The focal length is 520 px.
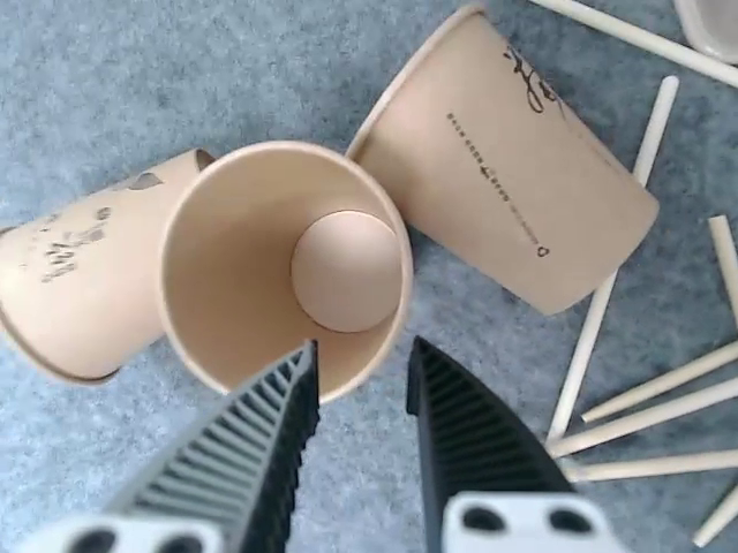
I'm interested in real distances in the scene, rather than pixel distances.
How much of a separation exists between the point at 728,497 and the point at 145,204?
0.258 m

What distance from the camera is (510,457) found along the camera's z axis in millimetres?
91

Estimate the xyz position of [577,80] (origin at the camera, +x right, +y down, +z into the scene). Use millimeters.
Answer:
(84, -81, 212)

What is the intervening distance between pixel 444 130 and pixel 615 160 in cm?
6.1

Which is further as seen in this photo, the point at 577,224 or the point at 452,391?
the point at 577,224

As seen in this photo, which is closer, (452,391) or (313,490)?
(452,391)

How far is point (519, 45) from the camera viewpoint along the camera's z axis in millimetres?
215

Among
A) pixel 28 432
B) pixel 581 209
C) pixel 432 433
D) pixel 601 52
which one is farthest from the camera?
pixel 28 432

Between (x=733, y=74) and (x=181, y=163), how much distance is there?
0.705 ft

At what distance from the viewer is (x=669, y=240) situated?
21.1 centimetres

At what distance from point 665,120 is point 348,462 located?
196 mm

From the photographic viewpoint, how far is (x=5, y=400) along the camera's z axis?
0.893ft

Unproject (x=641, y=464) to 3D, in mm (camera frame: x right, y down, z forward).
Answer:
(109, 74, 210)

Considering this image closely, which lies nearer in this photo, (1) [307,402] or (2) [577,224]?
(1) [307,402]

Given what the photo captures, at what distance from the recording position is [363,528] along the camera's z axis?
242 mm

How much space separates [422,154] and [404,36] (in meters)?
0.088

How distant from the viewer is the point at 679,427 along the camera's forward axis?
210mm

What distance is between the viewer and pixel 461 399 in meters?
0.107

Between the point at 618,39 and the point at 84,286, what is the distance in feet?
0.757

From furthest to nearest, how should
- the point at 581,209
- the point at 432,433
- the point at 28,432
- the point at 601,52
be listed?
the point at 28,432 → the point at 601,52 → the point at 581,209 → the point at 432,433

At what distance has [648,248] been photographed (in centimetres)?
21.3

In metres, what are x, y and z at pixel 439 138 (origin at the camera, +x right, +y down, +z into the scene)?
(0.022, -0.044, 0.164)

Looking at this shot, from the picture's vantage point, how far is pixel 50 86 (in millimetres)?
267
